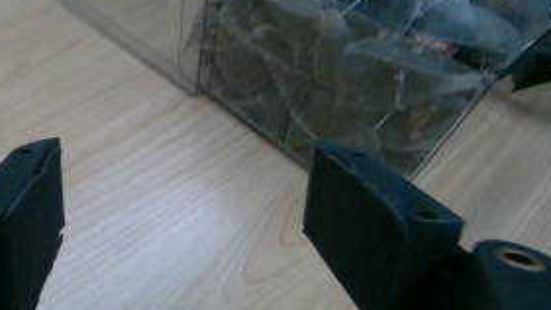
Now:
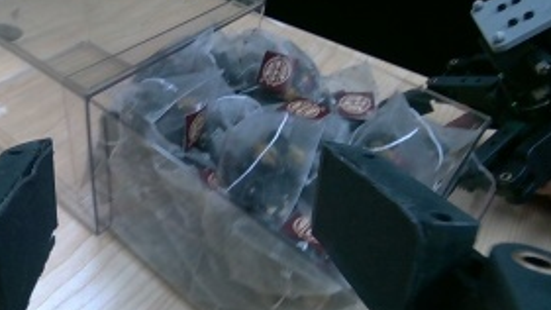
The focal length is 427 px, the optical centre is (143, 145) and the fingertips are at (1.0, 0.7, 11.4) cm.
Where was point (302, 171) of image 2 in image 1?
[415, 4]
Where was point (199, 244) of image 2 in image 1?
[304, 82]
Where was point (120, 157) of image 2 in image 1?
[232, 7]
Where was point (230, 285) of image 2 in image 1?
[332, 114]
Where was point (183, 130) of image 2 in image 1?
out of view
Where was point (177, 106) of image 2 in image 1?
out of view
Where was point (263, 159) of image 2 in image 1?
out of view
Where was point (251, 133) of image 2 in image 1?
out of view
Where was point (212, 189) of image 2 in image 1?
[331, 9]
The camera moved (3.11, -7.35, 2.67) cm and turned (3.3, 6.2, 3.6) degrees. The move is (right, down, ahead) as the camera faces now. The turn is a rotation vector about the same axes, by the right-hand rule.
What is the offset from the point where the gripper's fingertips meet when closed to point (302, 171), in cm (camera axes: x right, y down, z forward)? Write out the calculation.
In image 1: (415, 4)
Lens distortion: small
Without the rotation = (415, 4) rotated by (-3.3, -6.2, -3.6) degrees = (342, 24)
Disparity in y = 24 - 171 = -147 px
Pixels from centre = 24 - 145 = -121 px
Depth = (focal length · move down - pixels from centre · move ahead) / disparity = (427 · (-7.35) - (-121) · 2.67) / (-147) = (-3138.45 - (-323.07)) / (-147) = -2815.38 / (-147) = 19.2 cm
Right of the camera = (x - centre x) · depth / focal length = (302 - 143) · 19.2 / 427 = 7.1 cm
Down from the camera = (y - centre y) · depth / focal length = (171 - 145) · 19.2 / 427 = 1.2 cm
Offset = (right, down, depth) - fingertips = (7.1, 1.2, 19.2) - (1.0, 0.7, 11.4) = (6.1, 0.5, 7.8) cm
If I closed now, would that point be between the fingertips? no
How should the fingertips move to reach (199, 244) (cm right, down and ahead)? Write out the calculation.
In image 1: (304, 82)
Lens distortion: small
Without the rotation = (304, 82) rotated by (-3.3, -6.2, -3.6) degrees = (249, 100)
Disparity in y = 100 - 244 = -144 px
Pixels from centre = 100 - 145 = -45 px
Depth = (focal length · move down - pixels from centre · move ahead) / disparity = (427 · (-7.35) - (-45) · 2.67) / (-144) = (-3138.45 - (-120.15)) / (-144) = -3018.3 / (-144) = 21.0 cm
Right of the camera = (x - centre x) · depth / focal length = (199 - 143) · 21.0 / 427 = 2.8 cm
Down from the camera = (y - centre y) · depth / focal length = (244 - 145) · 21.0 / 427 = 4.9 cm
Offset = (right, down, depth) - fingertips = (2.8, 4.9, 21.0) - (1.0, 0.7, 11.4) = (1.8, 4.2, 9.6) cm
If I closed now, would that point be between the fingertips? no
